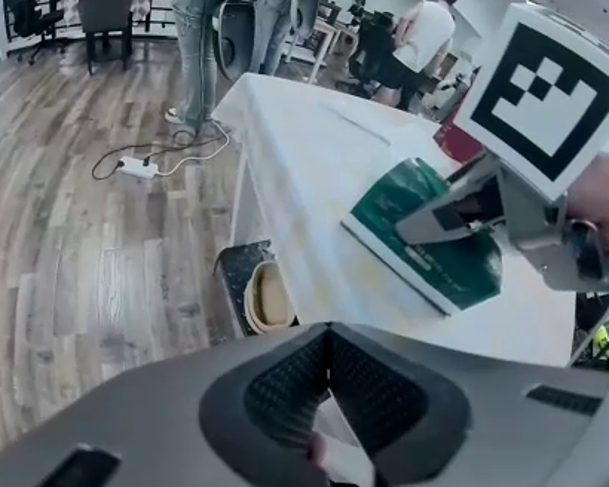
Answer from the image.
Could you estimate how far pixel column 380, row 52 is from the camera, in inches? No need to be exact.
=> 71 inches, roughly.
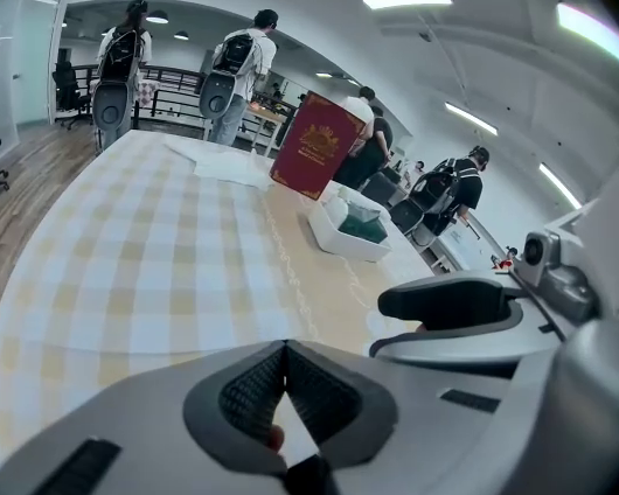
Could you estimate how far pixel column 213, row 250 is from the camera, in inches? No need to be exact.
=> 9 inches, roughly.
